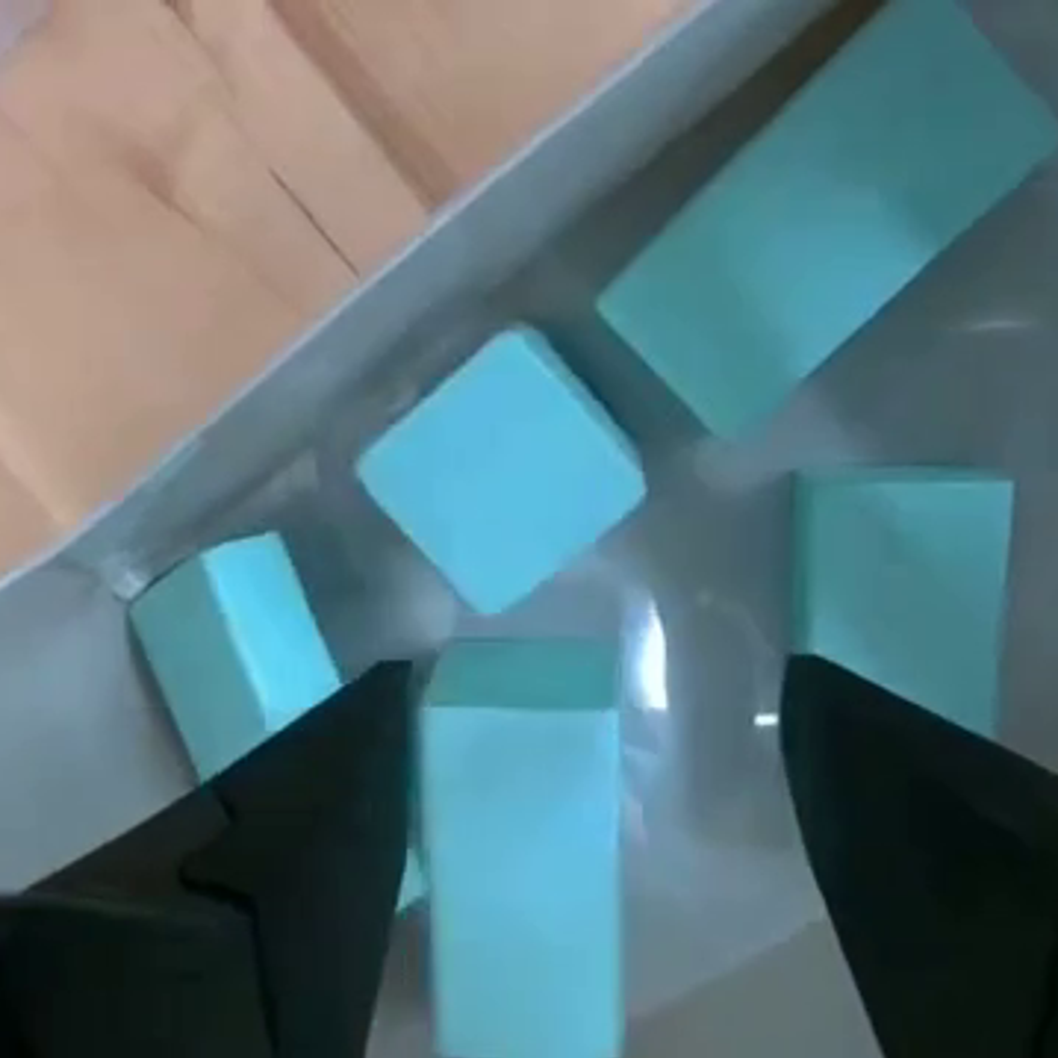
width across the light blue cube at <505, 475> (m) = 0.032
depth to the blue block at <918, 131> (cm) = 12.7
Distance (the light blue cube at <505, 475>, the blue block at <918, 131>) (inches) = 2.8
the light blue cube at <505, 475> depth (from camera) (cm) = 13.3
